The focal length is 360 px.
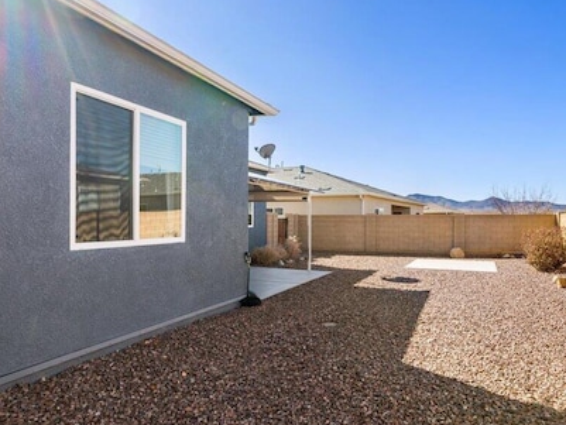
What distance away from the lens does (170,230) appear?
5.87 meters

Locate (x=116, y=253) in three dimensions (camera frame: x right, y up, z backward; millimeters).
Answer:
(-2071, -521, -5028)

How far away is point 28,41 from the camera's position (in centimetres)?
418

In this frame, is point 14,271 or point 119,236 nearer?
point 14,271

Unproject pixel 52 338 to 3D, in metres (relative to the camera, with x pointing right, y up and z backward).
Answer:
(-2.44, -1.36, -4.39)

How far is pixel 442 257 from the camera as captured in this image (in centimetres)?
1513

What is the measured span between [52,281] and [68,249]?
14.7 inches

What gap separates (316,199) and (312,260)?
307 inches

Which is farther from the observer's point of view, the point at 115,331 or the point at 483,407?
the point at 115,331

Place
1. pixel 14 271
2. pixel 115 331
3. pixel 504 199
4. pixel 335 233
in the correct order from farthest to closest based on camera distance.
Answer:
1. pixel 504 199
2. pixel 335 233
3. pixel 115 331
4. pixel 14 271

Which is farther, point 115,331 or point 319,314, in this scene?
point 319,314

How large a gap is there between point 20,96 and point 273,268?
917cm

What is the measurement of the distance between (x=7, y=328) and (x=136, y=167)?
2.27 m

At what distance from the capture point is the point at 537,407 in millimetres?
3072

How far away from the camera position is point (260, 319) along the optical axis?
6399mm

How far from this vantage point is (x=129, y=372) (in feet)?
14.4

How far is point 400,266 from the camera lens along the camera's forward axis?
12623mm

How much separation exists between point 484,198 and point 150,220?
107 feet

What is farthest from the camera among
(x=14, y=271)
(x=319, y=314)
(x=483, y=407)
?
(x=319, y=314)

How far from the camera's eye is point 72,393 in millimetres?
3907

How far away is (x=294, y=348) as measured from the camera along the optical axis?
16.2 feet

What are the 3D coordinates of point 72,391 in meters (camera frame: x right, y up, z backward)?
(-2.02, -1.76, -3.94)

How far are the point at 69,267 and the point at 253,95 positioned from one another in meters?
4.25
